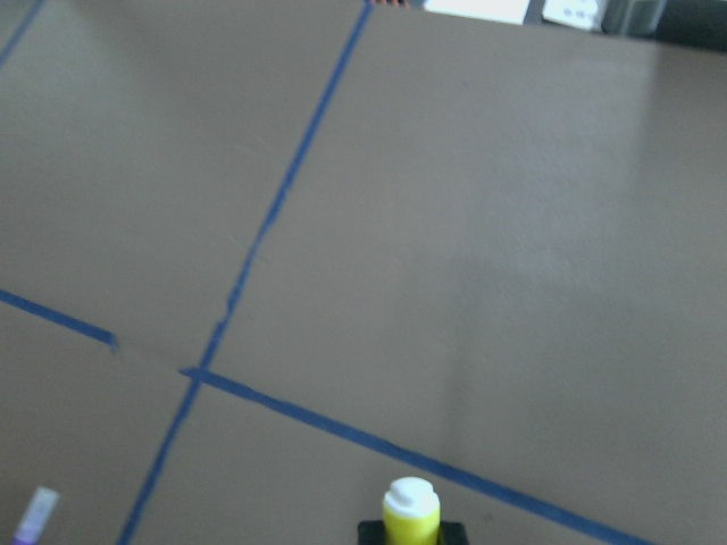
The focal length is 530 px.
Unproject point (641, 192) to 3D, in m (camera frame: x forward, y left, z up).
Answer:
(0.413, -0.217, 0.062)

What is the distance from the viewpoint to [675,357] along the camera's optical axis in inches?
14.41

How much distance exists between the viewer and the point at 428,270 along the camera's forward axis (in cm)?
41.8

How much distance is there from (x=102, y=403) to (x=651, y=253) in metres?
0.444

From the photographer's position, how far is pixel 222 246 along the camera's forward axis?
0.457 meters

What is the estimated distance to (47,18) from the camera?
601mm

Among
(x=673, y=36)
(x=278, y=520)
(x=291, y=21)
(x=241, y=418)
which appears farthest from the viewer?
(x=291, y=21)

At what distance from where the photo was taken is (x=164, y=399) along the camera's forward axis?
0.416 m

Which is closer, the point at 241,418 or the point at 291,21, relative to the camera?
the point at 241,418

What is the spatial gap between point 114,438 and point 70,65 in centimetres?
40.7

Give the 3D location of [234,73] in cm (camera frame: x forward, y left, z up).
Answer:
(52.5, 13.0, 19.8)

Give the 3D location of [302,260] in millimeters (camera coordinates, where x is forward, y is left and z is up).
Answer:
(440, 52, 9)

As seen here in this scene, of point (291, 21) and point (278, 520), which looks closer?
point (278, 520)

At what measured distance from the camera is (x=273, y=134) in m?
0.491

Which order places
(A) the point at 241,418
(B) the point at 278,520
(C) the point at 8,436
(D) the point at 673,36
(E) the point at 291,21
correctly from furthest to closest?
(E) the point at 291,21 → (D) the point at 673,36 → (C) the point at 8,436 → (A) the point at 241,418 → (B) the point at 278,520

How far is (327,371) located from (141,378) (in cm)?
15.5

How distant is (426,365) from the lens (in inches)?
15.44

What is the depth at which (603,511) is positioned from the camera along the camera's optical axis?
340 millimetres

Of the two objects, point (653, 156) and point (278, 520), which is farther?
point (653, 156)

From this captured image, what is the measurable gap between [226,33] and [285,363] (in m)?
0.356

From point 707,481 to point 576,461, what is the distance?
0.080 m

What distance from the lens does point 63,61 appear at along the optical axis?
571 mm

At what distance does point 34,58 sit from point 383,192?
17.28 inches
